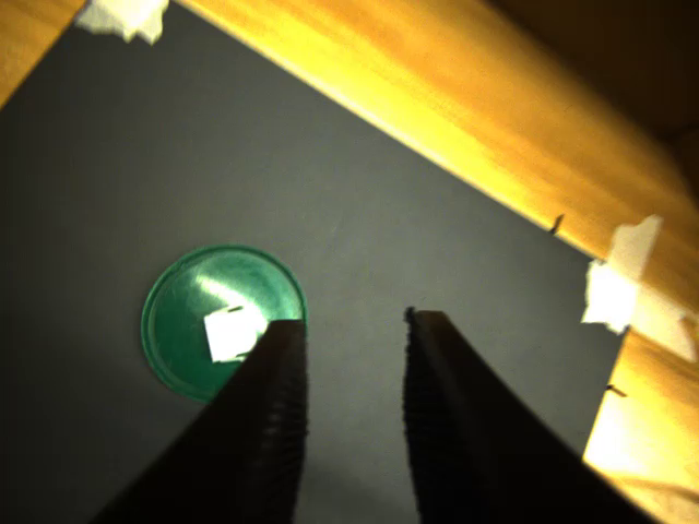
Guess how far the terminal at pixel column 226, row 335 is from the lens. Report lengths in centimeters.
That's 27.6 cm.
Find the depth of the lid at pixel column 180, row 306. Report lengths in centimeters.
27.5 cm from the camera.
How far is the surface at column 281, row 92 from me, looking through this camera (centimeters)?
Roughly 29.4 cm from the viewpoint.
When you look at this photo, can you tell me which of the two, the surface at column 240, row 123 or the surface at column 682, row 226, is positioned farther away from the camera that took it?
The farther one is the surface at column 682, row 226.
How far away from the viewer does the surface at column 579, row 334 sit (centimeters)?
Estimated at 31.4 cm.
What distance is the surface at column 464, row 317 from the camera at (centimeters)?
The surface at column 464, row 317 sits about 30.3 cm away.
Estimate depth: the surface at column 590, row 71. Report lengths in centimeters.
It's about 33.3 cm away.
